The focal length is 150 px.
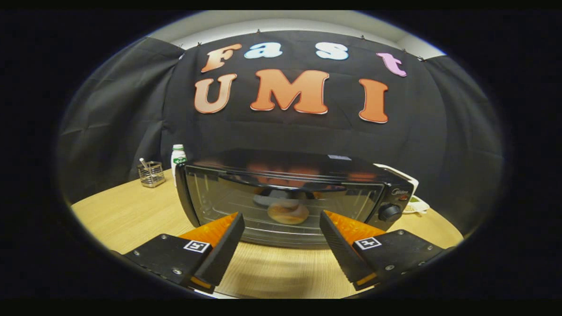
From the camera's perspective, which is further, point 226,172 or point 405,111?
point 405,111

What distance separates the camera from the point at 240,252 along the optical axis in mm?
222

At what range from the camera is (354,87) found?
58.9cm

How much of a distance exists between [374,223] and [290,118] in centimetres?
61.2

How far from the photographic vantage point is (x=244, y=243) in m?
0.247

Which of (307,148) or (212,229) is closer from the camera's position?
(212,229)

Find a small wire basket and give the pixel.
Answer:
(151,173)

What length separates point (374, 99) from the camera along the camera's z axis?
584 millimetres

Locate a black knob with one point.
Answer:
(390, 212)

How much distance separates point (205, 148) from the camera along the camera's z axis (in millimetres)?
838

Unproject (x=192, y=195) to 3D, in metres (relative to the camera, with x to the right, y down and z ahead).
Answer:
(-0.149, 0.074, 0.218)

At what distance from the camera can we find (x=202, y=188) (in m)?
0.209

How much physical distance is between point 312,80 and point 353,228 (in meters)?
0.715

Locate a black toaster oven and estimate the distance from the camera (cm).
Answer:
(295, 173), 19.9 cm

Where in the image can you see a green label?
(178, 159)

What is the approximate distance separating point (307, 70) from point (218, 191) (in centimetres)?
70.5

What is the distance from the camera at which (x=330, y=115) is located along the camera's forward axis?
25.66 inches

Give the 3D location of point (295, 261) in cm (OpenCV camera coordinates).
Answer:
(2.5, 21.3, 20.9)

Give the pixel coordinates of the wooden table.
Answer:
(125, 211)

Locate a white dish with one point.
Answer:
(418, 205)

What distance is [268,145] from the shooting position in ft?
2.429

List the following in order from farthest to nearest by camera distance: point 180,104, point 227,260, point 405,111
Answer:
1. point 180,104
2. point 405,111
3. point 227,260

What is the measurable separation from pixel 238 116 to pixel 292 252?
71.9 centimetres
